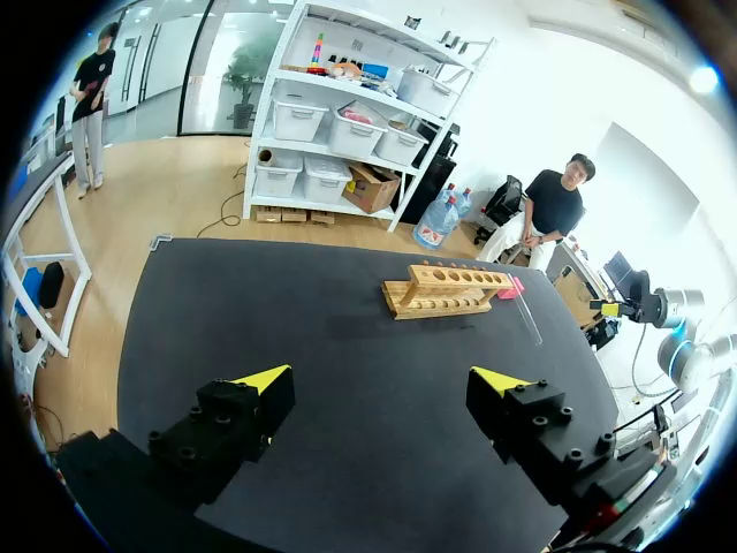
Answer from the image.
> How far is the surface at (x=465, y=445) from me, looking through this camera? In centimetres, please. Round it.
27 centimetres
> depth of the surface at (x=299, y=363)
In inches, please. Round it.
10 inches
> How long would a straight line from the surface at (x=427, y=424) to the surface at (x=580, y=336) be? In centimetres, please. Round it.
78 centimetres
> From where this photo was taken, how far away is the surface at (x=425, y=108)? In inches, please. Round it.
48 inches
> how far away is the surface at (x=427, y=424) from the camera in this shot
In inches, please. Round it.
11 inches
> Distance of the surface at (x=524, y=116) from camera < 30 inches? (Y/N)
N
